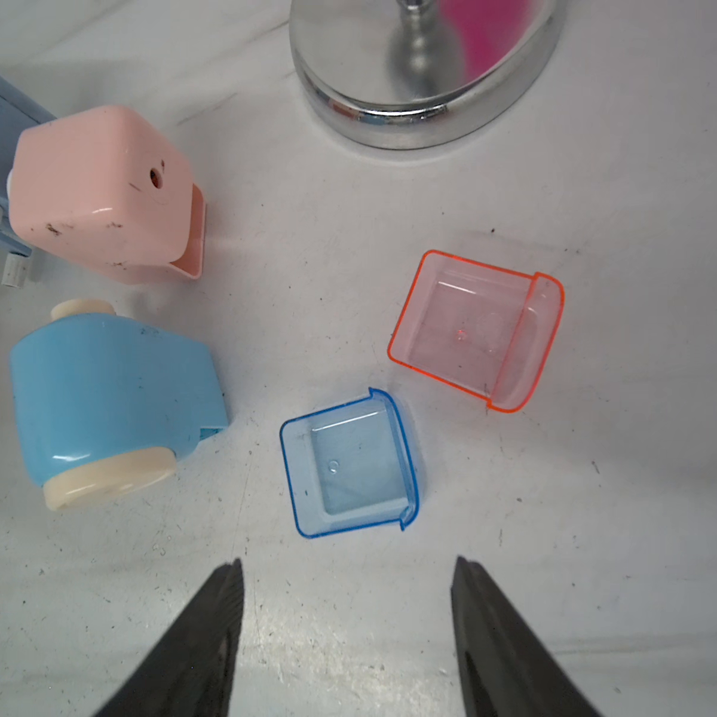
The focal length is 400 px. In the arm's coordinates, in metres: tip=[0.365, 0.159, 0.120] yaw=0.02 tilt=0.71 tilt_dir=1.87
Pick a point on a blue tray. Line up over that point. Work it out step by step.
Blue tray: at (351, 461)
Spot straight below the gripper: (398, 519)
Error right in the image ≈ -0.023 m
Error up in the image ≈ 0.025 m
Image right, in the arm's axes = (cos(yaw), sin(yaw)) = (cos(0.02), sin(0.02)) = (1.000, 0.020)
Image up, in the arm's axes = (-sin(yaw), cos(yaw)) = (-0.020, 1.000)
Move = error right × image right + error up × image up = -0.023 × (1.000, 0.020) + 0.025 × (-0.020, 1.000) = (-0.024, 0.025) m
Target = tip + move = (0.365, 0.159) + (-0.024, 0.025) = (0.341, 0.184) m
Distance to move = √((-0.024)² + 0.025²) = 0.035 m
Already lined up (within 0.02 m)? 0.035 ≥ 0.02, so no
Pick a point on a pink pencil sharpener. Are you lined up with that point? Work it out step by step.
Pink pencil sharpener: at (103, 186)
Spot straight below the gripper: (398, 519)
Error right in the image ≈ -0.113 m
Error up in the image ≈ 0.131 m
Image right, in the arm's axes = (cos(yaw), sin(yaw)) = (cos(0.02), sin(0.02)) = (1.000, 0.020)
Image up, in the arm's axes = (-sin(yaw), cos(yaw)) = (-0.020, 1.000)
Move = error right × image right + error up × image up = -0.113 × (1.000, 0.020) + 0.131 × (-0.020, 1.000) = (-0.116, 0.129) m
Target = tip + move = (0.365, 0.159) + (-0.116, 0.129) = (0.249, 0.288) m
Distance to move = √((-0.116)² + 0.129²) = 0.173 m
Lined up (within 0.02 m)? 0.173 ≥ 0.02, so no
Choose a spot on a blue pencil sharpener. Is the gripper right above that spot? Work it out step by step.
Blue pencil sharpener: at (112, 392)
Spot straight below the gripper: (398, 519)
Error right in the image ≈ -0.103 m
Error up in the image ≈ 0.050 m
Image right, in the arm's axes = (cos(yaw), sin(yaw)) = (cos(0.02), sin(0.02)) = (1.000, 0.020)
Image up, in the arm's axes = (-sin(yaw), cos(yaw)) = (-0.020, 1.000)
Move = error right × image right + error up × image up = -0.103 × (1.000, 0.020) + 0.050 × (-0.020, 1.000) = (-0.104, 0.048) m
Target = tip + move = (0.365, 0.159) + (-0.104, 0.048) = (0.261, 0.207) m
Distance to move = √((-0.104)² + 0.048²) = 0.115 m
Lined up (within 0.02 m)? 0.115 ≥ 0.02, so no
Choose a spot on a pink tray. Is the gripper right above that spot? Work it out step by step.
Pink tray: at (476, 330)
Spot straight below the gripper: (398, 519)
Error right in the image ≈ 0.041 m
Error up in the image ≈ 0.085 m
Image right, in the arm's axes = (cos(yaw), sin(yaw)) = (cos(0.02), sin(0.02)) = (1.000, 0.020)
Image up, in the arm's axes = (-sin(yaw), cos(yaw)) = (-0.020, 1.000)
Move = error right × image right + error up × image up = 0.041 × (1.000, 0.020) + 0.085 × (-0.020, 1.000) = (0.039, 0.086) m
Target = tip + move = (0.365, 0.159) + (0.039, 0.086) = (0.404, 0.245) m
Distance to move = √(0.039² + 0.086²) = 0.094 m
Lined up (within 0.02 m)? 0.094 ≥ 0.02, so no
